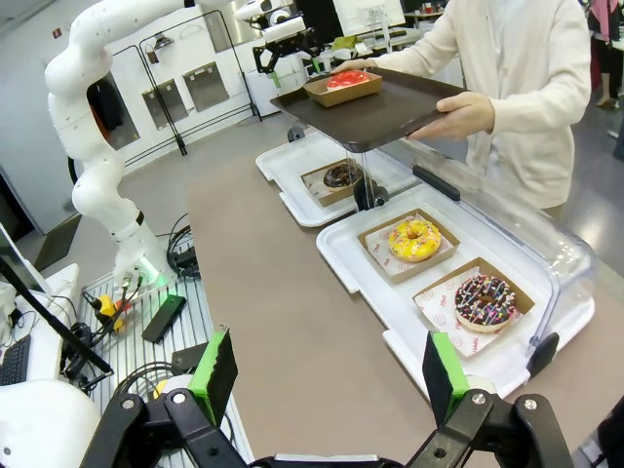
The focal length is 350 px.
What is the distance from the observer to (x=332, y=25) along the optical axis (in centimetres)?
343.9

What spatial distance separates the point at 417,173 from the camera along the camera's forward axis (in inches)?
18.40

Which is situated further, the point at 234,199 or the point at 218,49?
the point at 218,49

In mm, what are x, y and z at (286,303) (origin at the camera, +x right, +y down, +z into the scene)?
(-46, 109, 619)

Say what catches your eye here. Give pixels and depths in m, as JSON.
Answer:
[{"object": "tray", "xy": [380, 108], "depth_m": 0.597}]

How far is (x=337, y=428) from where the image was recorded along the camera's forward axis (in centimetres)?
42.4

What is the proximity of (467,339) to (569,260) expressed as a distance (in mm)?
194

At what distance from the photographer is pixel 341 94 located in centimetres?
65.9

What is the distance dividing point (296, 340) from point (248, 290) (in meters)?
0.167

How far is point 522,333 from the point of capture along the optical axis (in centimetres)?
42.9

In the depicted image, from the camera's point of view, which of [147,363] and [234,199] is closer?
[147,363]

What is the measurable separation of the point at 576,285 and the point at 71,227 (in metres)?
4.277

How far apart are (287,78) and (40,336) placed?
402.6cm

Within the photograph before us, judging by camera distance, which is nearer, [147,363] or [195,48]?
[147,363]

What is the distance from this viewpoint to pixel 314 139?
3.563 feet

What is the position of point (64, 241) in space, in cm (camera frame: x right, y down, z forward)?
(-263.6, -0.8, 312.9)

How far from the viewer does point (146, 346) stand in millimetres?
811

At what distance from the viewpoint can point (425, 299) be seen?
51.4cm
